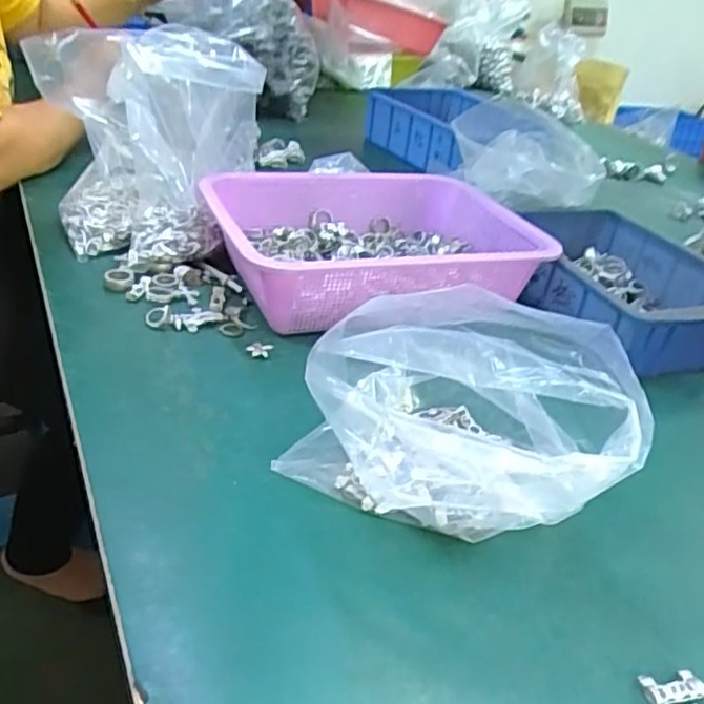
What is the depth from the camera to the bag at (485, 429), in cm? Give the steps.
Edges: (272, 462), (647, 459)
Physical size across the view ≈ 22.8 cm
Apparent size = √((647 − 272)² + (462 − 459)²) = 375 px
Focal length ≈ 680 px
Distance = focal length × physical size ÷ apparent size = 680 × 22.8 ÷ 375 = 41.3 cm
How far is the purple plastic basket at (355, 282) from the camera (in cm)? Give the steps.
Edges: (227, 251), (563, 251)
Physical size across the view ≈ 33.1 cm
Apparent size = 563 − 227 = 336 px
Distance = focal length × physical size ÷ apparent size = 680 × 33.1 ÷ 336 = 67.0 cm
